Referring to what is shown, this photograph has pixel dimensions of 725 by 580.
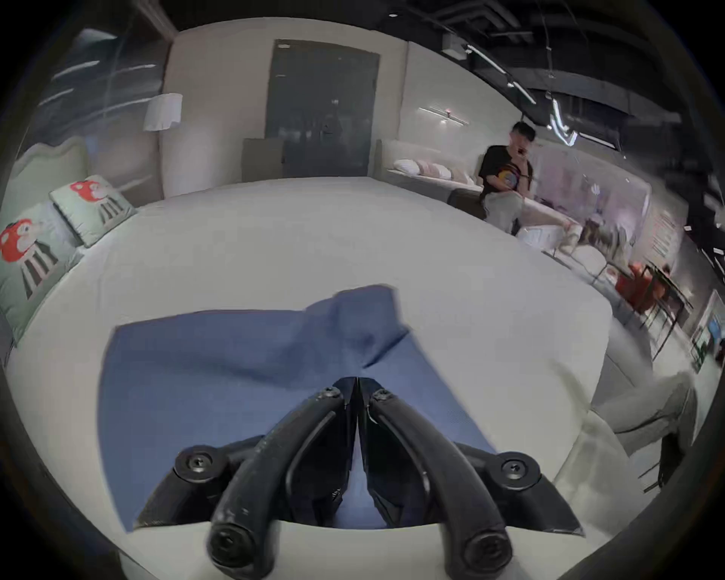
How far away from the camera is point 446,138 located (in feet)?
9.538

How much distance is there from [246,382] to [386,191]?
923mm

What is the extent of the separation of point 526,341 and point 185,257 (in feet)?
1.719

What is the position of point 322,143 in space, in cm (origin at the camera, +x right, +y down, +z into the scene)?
(-52.2, -189.8, 234.5)

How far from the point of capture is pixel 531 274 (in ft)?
1.193

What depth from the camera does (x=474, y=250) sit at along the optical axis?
0.413 metres

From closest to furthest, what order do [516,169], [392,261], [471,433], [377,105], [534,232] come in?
[471,433] < [392,261] < [516,169] < [534,232] < [377,105]

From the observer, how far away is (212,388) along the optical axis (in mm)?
130

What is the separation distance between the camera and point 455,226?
1.779ft

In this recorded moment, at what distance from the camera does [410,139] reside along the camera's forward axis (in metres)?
2.733

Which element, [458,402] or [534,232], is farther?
[534,232]

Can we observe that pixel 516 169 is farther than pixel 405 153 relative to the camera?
No

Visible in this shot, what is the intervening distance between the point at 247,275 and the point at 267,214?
293 mm

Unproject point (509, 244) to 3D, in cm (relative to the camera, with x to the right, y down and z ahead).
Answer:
(40.9, -12.8, 50.3)

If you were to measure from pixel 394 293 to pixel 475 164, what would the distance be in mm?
4589

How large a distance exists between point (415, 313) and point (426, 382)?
8.8 cm

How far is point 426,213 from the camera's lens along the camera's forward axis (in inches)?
24.37

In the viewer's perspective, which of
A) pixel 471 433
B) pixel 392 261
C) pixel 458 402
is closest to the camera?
pixel 471 433

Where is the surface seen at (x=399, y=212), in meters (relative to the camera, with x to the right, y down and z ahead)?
(0.105, -0.223, 0.587)

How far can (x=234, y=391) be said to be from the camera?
134 mm

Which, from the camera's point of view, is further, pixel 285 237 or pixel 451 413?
pixel 285 237

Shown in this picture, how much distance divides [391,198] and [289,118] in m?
2.356

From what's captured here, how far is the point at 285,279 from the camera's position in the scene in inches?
10.26
